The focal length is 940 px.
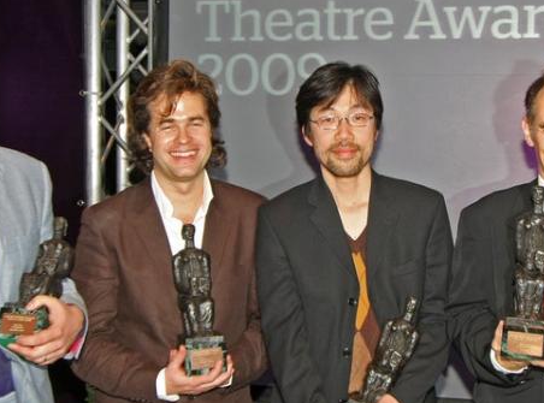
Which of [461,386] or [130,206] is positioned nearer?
[130,206]

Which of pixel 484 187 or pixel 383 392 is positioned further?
pixel 484 187

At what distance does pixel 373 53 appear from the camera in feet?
14.4

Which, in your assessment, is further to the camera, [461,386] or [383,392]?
[461,386]

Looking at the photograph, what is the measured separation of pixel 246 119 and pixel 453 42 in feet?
3.39

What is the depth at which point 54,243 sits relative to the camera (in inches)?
127

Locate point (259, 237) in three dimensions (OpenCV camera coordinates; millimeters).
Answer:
(-46, 134, 3485)

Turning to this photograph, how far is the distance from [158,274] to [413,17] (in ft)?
5.83

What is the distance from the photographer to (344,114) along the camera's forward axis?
342cm

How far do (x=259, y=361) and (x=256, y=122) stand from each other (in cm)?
140

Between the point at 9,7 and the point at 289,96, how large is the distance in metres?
1.46

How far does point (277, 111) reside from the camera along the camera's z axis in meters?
4.49

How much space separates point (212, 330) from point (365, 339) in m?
0.56

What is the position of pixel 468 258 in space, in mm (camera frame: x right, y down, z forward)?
(712, 205, 3372)

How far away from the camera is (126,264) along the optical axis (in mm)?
3480

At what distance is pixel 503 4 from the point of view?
167 inches

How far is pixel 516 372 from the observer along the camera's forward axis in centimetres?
305

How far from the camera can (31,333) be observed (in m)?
3.04

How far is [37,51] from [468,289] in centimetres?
249

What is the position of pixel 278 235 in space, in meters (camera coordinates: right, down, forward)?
(0.03, 0.12, 3.42)

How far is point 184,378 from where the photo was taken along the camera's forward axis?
3.23 meters
